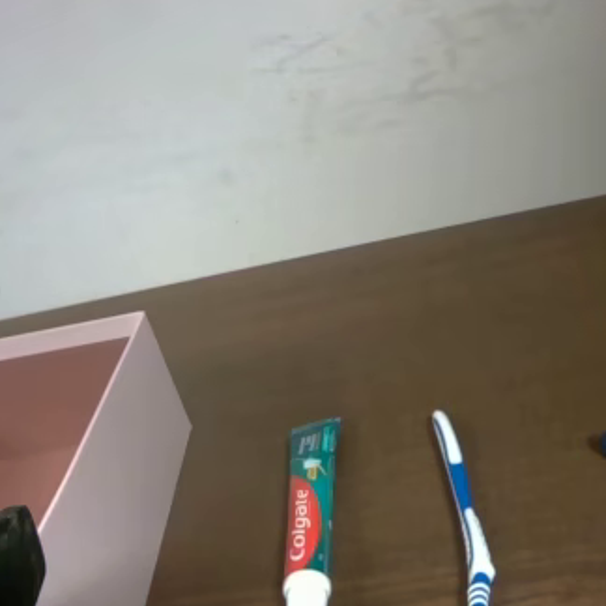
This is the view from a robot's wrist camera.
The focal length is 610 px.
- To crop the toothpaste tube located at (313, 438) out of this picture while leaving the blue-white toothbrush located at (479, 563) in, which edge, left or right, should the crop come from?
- left
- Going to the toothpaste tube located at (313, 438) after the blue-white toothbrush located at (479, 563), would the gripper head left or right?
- left
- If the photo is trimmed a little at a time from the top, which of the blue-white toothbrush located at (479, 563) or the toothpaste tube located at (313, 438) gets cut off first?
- the toothpaste tube
